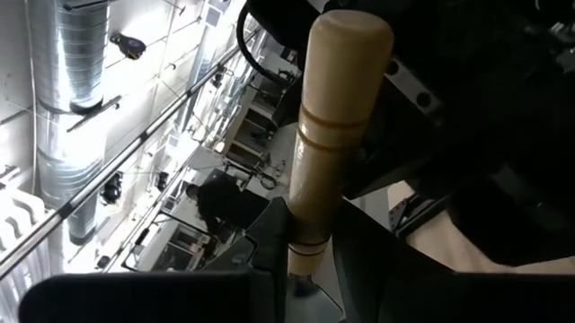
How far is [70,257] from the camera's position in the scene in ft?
11.039

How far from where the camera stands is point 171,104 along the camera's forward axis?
3.967 meters

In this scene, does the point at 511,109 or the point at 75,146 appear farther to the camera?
the point at 75,146

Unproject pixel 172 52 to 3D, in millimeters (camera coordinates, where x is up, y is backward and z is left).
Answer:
(1353, -3505, 1408)

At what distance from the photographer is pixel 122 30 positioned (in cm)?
264.2

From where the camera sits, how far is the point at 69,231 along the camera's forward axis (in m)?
3.212

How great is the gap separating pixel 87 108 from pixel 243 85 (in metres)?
2.825

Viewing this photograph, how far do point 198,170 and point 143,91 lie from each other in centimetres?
148.0

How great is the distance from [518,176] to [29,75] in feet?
9.079

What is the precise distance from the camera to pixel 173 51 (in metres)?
3.494

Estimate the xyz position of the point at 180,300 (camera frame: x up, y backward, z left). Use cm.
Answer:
(-1.7, -3.5, 1.3)

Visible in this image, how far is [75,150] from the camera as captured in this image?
246.0 centimetres

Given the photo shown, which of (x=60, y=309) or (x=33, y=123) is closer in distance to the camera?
(x=60, y=309)

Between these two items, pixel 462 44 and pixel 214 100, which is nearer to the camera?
pixel 462 44

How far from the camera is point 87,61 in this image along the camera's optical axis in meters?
1.971

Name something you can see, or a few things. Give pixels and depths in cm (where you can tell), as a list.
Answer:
- pale wooden handle (337, 126): 6.7 cm
- metal collar (304, 279)

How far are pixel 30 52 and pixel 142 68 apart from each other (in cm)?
125.1

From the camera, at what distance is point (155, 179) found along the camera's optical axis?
4.278 m
